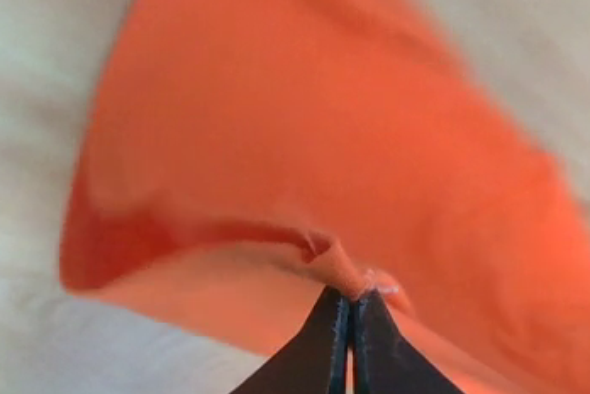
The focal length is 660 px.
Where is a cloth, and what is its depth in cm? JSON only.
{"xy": [294, 140], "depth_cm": 34.9}
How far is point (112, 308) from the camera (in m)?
0.321
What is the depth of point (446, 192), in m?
0.403
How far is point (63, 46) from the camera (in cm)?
29.8
